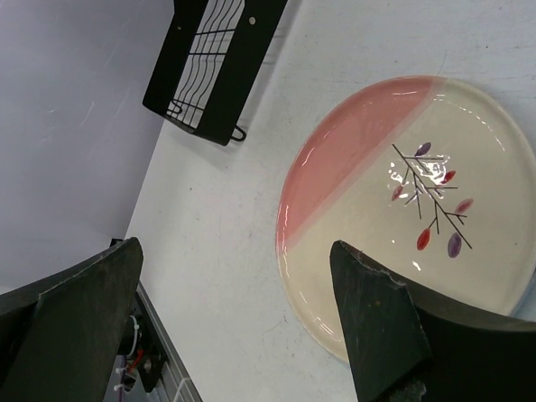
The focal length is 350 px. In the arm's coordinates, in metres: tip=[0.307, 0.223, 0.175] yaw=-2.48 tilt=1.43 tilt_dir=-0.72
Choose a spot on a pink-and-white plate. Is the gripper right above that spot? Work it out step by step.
Pink-and-white plate: at (412, 203)
Spot straight below the gripper: (427, 296)
Gap right in the image: about 0.014 m, after correcting for the viewing angle (in raw pixels, the point is left of the landing spot)
Gap up in the image: about 0.057 m
Image right, in the arm's axes = (cos(yaw), sin(yaw)) = (cos(-2.48), sin(-2.48)) = (-0.789, -0.614)
Image up, in the arm's axes = (-sin(yaw), cos(yaw)) = (0.614, -0.789)
Move = gap right * image right + gap up * image up = 0.014 * (-0.789, -0.614) + 0.057 * (0.614, -0.789) = (0.024, -0.054) m
Goal = tip + move = (0.307, 0.223) + (0.024, -0.054) = (0.331, 0.169) m
Distance to move = sqrt(0.024^2 + (-0.054)^2) = 0.059 m
Lined up (within 0.02 m)? 0.059 >= 0.02, so no
